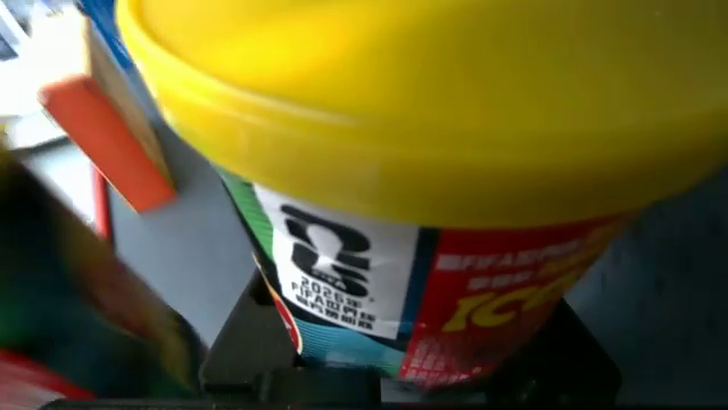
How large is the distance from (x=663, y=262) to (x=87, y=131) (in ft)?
1.274

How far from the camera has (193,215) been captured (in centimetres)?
35.6

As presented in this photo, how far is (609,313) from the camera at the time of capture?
0.749 feet

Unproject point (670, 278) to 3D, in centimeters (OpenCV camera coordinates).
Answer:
(16.1, 3.9, 19.2)

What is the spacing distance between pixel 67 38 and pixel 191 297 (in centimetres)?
24.1

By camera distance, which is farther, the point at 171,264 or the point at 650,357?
the point at 171,264

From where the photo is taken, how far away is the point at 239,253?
31.7cm

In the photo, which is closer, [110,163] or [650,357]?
[650,357]

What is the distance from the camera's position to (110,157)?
0.300 metres

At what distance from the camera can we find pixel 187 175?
15.70 inches

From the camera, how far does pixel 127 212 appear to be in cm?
36.8

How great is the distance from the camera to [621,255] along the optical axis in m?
0.213

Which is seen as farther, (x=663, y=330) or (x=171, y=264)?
(x=171, y=264)

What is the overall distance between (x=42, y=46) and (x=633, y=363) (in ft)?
1.585

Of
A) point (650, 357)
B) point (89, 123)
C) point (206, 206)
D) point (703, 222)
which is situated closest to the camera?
point (703, 222)

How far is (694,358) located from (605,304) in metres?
0.046

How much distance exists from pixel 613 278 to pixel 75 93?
0.380 metres

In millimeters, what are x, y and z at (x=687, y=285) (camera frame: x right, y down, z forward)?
(164, 41, 186)

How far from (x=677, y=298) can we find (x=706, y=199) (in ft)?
0.194

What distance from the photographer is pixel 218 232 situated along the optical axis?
0.337 meters

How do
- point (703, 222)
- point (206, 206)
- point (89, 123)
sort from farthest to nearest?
point (206, 206) > point (89, 123) > point (703, 222)

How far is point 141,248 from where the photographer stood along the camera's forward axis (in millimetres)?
331

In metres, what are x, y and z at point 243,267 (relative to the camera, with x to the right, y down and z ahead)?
(-0.098, 0.052, 0.306)
